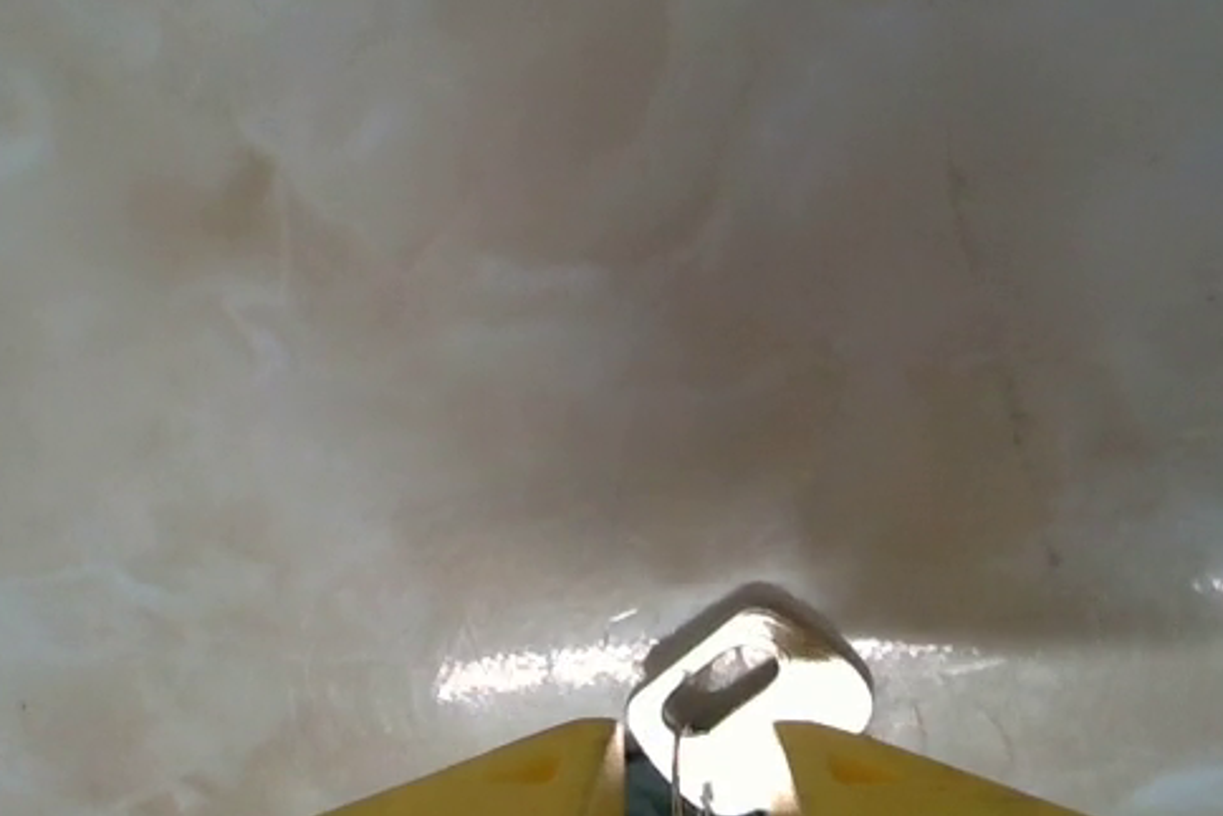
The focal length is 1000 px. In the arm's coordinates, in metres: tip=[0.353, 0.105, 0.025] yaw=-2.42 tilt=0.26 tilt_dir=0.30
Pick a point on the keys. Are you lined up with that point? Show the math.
Keys: at (754, 673)
Where the gripper would land: (732, 661)
Offset right in the picture ≈ 0.002 m
Offset up in the picture ≈ -0.001 m
Picture right, in the arm's axes = (cos(yaw), sin(yaw)) = (cos(-2.42), sin(-2.42)) = (-0.751, -0.661)
Picture up, in the arm's axes = (-sin(yaw), cos(yaw)) = (0.661, -0.751)
Move = offset right × picture right + offset up × picture up = 0.002 × (-0.751, -0.661) + (-0.001) × (0.661, -0.751) = (-0.002, -0.001) m
Target = tip + move = (0.353, 0.105) + (-0.002, -0.001) = (0.351, 0.104) m
Distance to move = √((-0.002)² + (-0.001)²) = 0.002 m
Lined up (within 0.02 m)? 0.002 < 0.02, so yes
